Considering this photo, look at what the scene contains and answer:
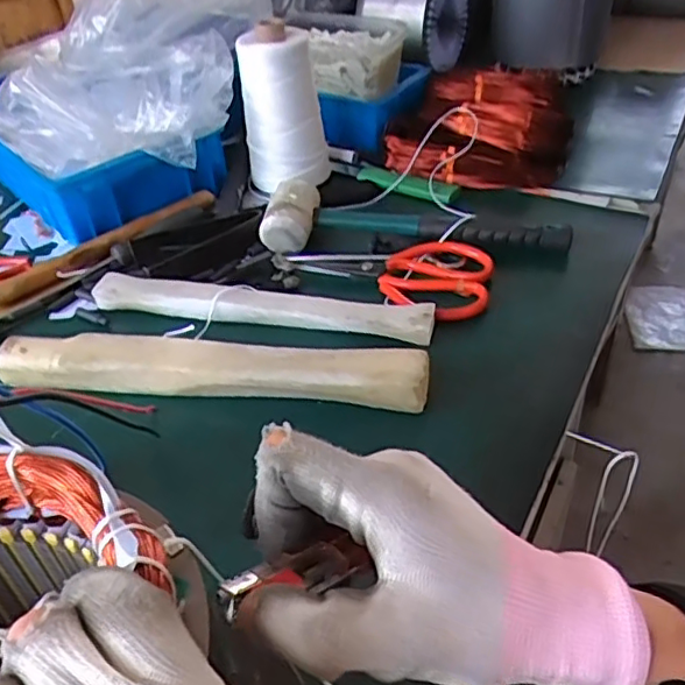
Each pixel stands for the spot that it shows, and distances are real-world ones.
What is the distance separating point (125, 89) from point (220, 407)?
16.53 inches

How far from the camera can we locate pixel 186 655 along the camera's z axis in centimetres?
17.6

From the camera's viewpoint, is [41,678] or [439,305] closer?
[41,678]

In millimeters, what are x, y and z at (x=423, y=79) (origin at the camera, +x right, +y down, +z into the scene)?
(97, -316, 819)

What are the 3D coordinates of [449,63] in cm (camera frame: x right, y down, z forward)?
(14.0, -36.5, 89.0)

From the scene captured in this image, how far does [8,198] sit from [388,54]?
17.76 inches

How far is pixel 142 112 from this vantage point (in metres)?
0.637

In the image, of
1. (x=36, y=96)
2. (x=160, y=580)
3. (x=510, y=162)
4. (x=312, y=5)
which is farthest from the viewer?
(x=312, y=5)

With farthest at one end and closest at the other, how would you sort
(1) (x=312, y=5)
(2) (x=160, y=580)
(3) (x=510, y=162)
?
(1) (x=312, y=5)
(3) (x=510, y=162)
(2) (x=160, y=580)

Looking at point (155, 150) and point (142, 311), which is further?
point (155, 150)

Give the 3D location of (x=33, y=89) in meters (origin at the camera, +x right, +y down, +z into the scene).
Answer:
(-0.288, -0.236, 0.634)

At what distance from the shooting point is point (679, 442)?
1398 mm

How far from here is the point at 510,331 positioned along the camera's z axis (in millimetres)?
550

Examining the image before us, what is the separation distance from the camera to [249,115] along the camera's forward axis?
67.9cm

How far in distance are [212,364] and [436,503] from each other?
293 millimetres

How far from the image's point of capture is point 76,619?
0.177 meters

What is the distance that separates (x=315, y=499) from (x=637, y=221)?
533mm

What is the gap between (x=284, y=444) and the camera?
0.237 m

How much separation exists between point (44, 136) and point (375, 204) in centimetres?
32.6

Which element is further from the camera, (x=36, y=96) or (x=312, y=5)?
(x=312, y=5)

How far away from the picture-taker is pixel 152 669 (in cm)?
17.0

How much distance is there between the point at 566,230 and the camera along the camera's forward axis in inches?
23.77

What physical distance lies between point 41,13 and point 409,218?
2.053 meters
